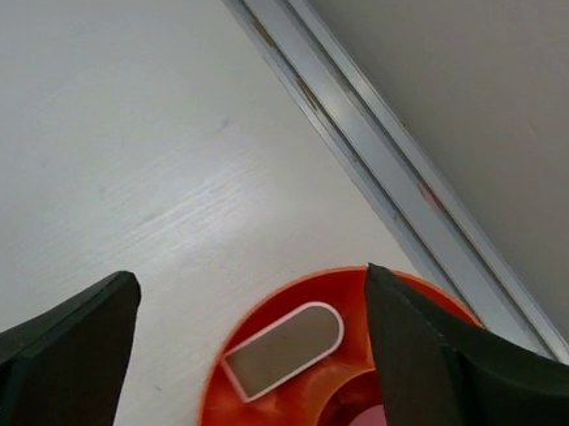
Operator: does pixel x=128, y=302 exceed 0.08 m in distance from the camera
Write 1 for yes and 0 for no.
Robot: 1
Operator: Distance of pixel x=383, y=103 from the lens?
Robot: 0.393 m
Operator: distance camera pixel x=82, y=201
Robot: 0.319 m
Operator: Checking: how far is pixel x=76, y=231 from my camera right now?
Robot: 0.314 m
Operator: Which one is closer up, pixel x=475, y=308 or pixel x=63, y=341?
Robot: pixel x=63, y=341
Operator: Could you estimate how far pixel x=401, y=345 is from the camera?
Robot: 0.114 m
